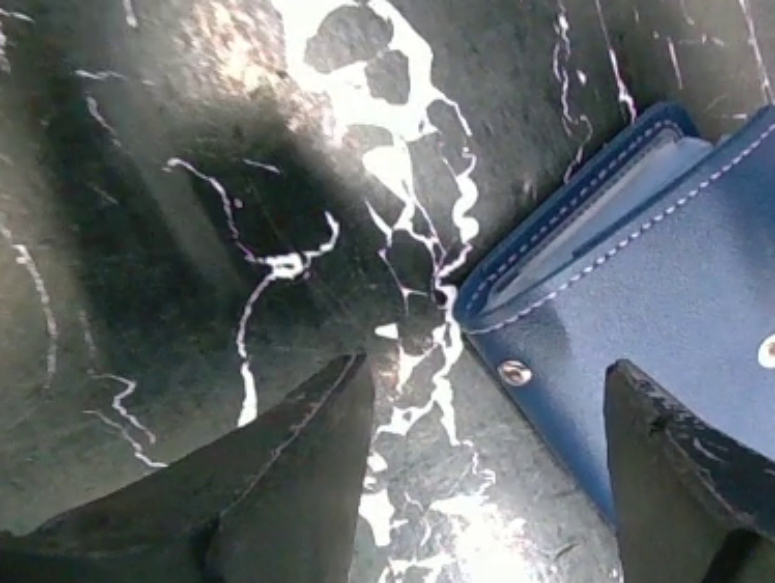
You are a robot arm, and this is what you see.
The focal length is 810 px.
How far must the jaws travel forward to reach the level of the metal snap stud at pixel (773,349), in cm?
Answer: 2.5
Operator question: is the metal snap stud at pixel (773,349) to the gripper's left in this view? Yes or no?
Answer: No
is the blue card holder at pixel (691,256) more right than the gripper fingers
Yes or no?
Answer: Yes
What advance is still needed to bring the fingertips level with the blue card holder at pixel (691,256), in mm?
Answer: 30
